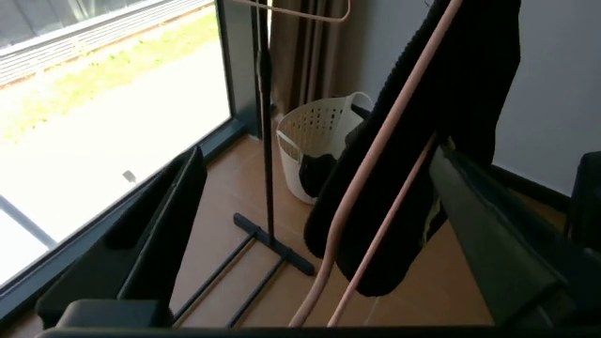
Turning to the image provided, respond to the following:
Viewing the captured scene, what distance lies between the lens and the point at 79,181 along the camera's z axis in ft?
3.984

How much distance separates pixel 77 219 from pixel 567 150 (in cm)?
207.3

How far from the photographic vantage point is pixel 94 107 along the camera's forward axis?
114.7cm

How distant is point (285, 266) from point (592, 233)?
99.9 cm

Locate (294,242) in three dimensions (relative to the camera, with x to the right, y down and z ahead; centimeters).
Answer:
(-1.3, 31.4, 129.9)

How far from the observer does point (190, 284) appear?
1168 millimetres

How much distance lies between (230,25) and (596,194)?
1.369 m

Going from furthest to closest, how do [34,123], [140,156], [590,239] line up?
[140,156] > [34,123] > [590,239]

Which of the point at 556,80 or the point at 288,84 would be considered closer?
the point at 556,80

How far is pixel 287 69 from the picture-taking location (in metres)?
1.486

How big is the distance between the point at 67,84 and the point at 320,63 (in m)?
1.088

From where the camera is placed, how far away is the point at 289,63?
4.805ft

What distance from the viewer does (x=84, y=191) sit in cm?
124.8

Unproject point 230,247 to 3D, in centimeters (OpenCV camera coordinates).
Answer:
(-27.9, 32.8, 127.5)

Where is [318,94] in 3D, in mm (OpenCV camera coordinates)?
(118, -411, 1685)

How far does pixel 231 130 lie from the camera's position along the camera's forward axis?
169.1 centimetres

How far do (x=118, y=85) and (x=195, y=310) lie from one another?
2.972ft

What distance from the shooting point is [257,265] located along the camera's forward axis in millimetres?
1227

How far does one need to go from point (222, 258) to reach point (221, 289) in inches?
5.01

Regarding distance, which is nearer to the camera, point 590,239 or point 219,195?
point 590,239

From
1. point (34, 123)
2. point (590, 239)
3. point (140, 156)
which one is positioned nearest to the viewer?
point (590, 239)

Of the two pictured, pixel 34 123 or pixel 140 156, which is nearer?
pixel 34 123

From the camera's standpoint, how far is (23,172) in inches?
41.23
